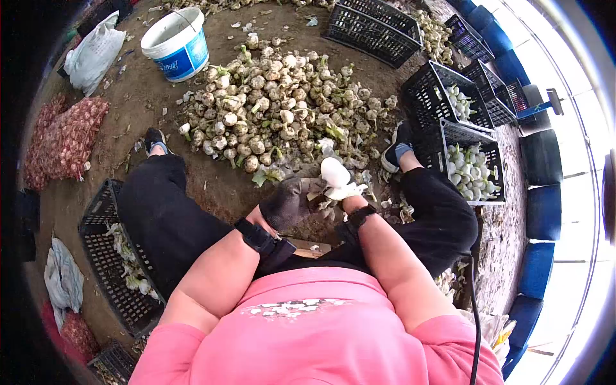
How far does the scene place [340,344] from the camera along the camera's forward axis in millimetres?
139

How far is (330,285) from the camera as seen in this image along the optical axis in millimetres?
267

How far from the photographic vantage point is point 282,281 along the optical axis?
0.267m

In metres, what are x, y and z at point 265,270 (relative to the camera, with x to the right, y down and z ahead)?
(-0.090, 0.123, 0.317)

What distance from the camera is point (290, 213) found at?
0.309m

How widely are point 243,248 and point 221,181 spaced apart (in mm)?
410

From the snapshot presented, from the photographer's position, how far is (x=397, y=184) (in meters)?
0.718

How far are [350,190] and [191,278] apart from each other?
28.6 cm

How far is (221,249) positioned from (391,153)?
25.67 inches

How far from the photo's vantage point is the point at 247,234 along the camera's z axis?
300mm

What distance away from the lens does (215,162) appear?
59.6 centimetres

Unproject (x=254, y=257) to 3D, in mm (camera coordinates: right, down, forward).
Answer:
(-99, 94, 295)

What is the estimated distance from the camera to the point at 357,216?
40.2 cm

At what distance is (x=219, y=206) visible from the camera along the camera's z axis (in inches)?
23.84

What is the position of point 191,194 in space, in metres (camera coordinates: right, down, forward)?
(-0.429, -0.014, 0.575)
